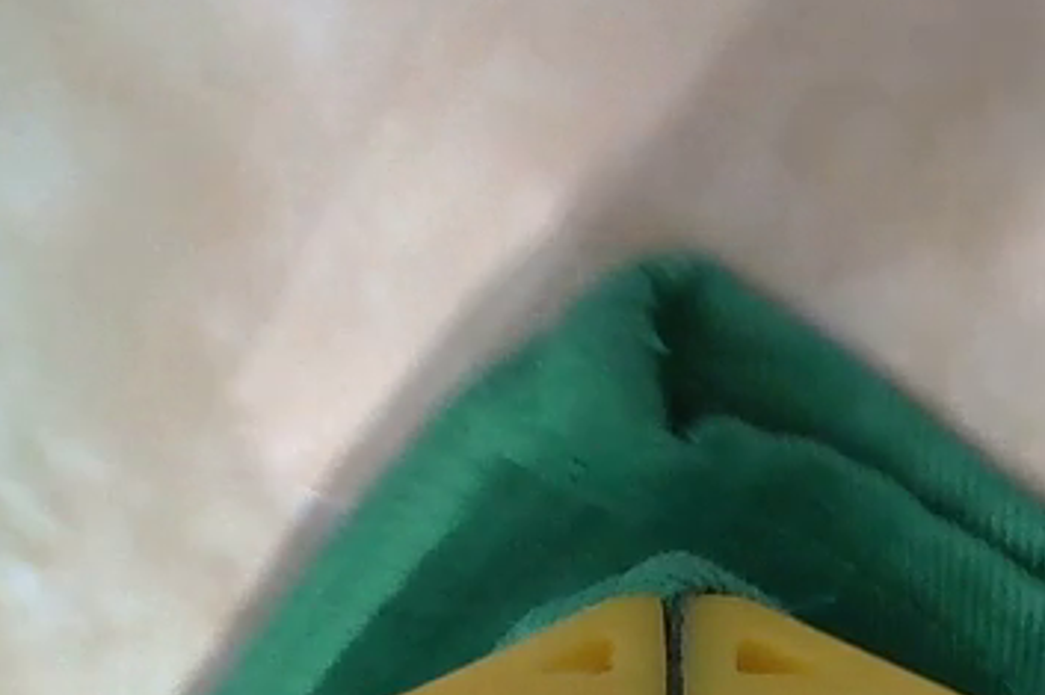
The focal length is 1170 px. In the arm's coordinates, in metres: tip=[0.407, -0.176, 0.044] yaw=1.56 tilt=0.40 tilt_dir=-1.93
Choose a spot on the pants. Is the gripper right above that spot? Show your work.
Pants: pixel (703, 418)
Going straight down, the gripper lands at: (774, 494)
Error right in the picture ≈ -0.008 m
Error up in the picture ≈ 0.006 m
Picture right, in the arm's axes = (cos(yaw), sin(yaw)) = (cos(1.56), sin(1.56)) = (0.011, 1.000)
Picture up, in the arm's axes = (-sin(yaw), cos(yaw)) = (-1.000, 0.011)
Move = error right · picture right + error up · picture up = -0.008 · (0.011, 1.000) + 0.006 · (-1.000, 0.011) = (-0.006, -0.008) m
Target = tip + move = (0.407, -0.176) + (-0.006, -0.008) = (0.401, -0.184) m
Distance to move = √((-0.006)² + (-0.008)²) = 0.010 m
Lined up (within 0.02 m)? 0.010 < 0.02, so yes
